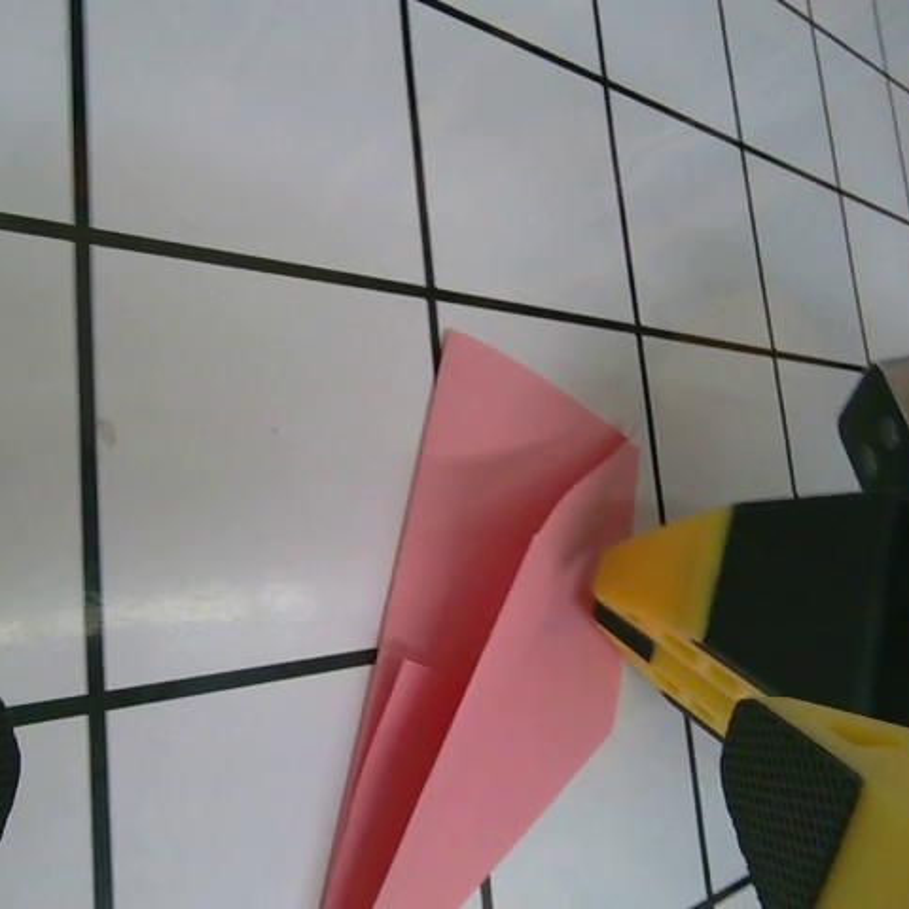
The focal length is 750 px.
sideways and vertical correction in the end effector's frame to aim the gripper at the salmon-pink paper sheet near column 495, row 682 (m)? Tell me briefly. You'd move 0.037 m right and 0.079 m down.
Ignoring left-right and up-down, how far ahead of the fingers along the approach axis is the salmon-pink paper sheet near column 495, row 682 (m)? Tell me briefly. 0.093 m or so.
